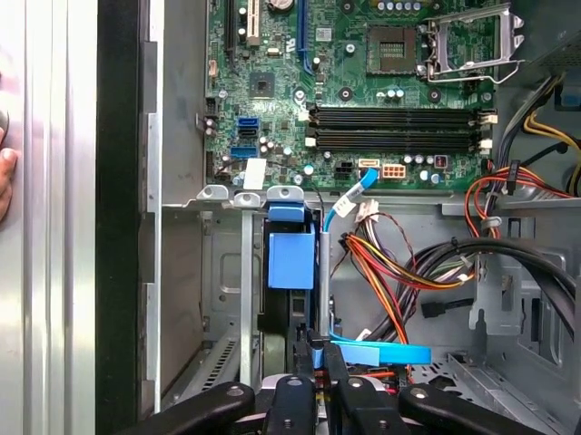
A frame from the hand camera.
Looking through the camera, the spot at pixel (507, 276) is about 264 mm away.
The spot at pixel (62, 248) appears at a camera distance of 335 mm.
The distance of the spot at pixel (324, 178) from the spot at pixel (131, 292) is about 195 mm.
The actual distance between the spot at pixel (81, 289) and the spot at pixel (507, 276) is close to 366 mm.
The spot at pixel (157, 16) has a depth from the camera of 160 mm.
